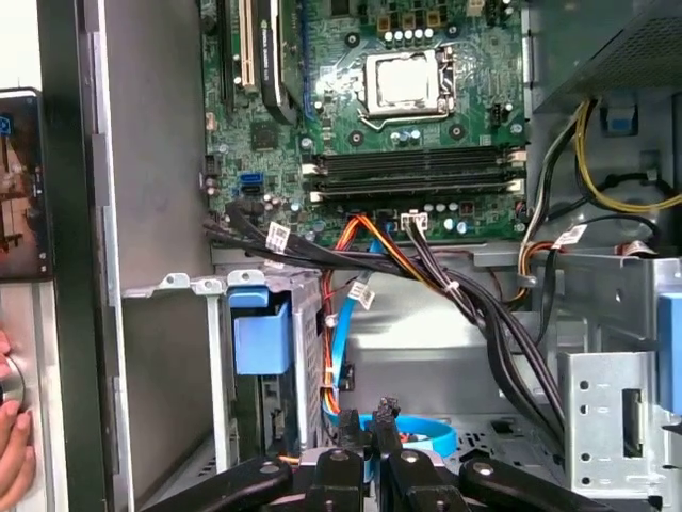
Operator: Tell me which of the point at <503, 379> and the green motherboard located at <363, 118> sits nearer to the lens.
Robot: Pretty sure it's the point at <503, 379>.
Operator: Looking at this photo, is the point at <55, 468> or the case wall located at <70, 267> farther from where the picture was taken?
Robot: My answer is the point at <55, 468>.
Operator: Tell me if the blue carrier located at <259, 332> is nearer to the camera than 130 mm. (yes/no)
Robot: No
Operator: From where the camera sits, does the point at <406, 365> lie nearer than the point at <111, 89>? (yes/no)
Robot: No
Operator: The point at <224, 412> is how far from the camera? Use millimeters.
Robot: Maybe 198 mm.
